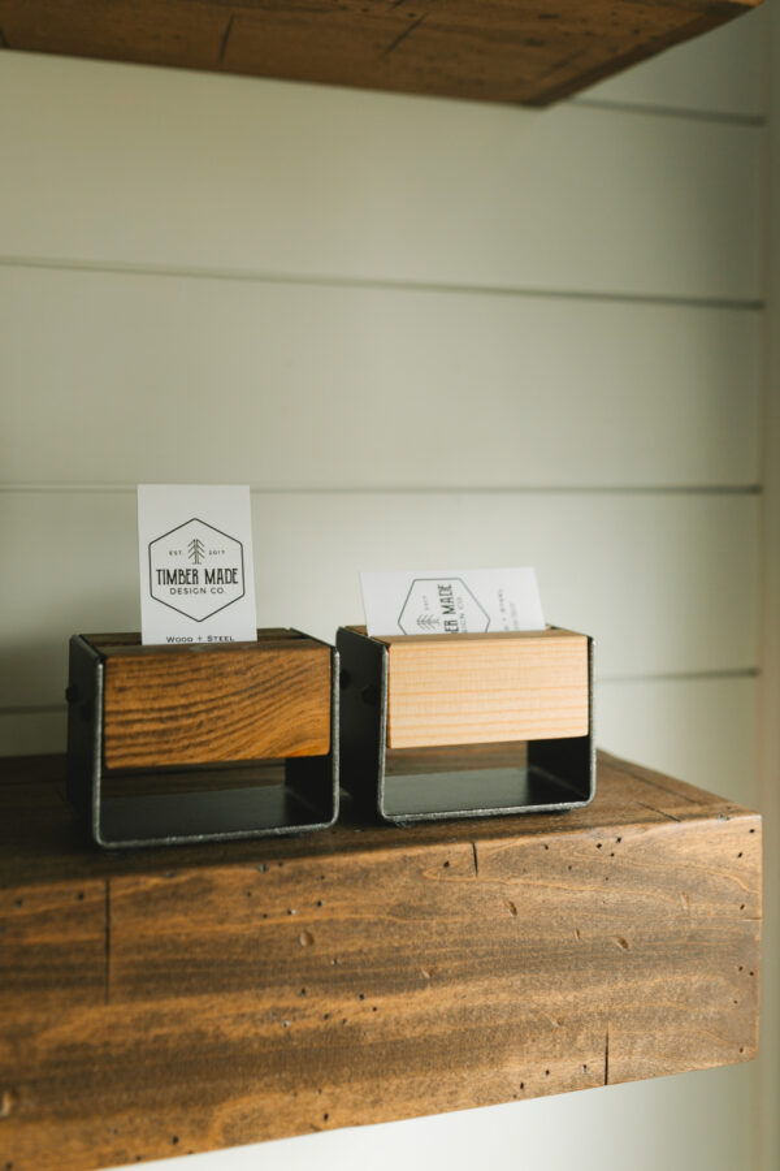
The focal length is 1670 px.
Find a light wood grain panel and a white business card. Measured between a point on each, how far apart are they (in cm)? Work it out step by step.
Light wood grain panel: at (486, 690), depth ≈ 76.4 cm
White business card: at (451, 601), depth ≈ 78.2 cm
Difference across the image ≈ 4.3 cm
Depth difference = 78.2 - 76.4 = 1.8 cm
Total distance = √(difference across the image² + depth difference²) = √(4.3² + 1.8²) = 4.7 cm
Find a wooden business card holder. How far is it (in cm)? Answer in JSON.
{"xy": [202, 737], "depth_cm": 71.8}
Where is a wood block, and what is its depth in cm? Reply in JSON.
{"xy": [213, 701], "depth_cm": 71.9}
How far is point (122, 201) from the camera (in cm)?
88.4
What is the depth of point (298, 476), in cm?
92.5
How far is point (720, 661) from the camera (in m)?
1.020
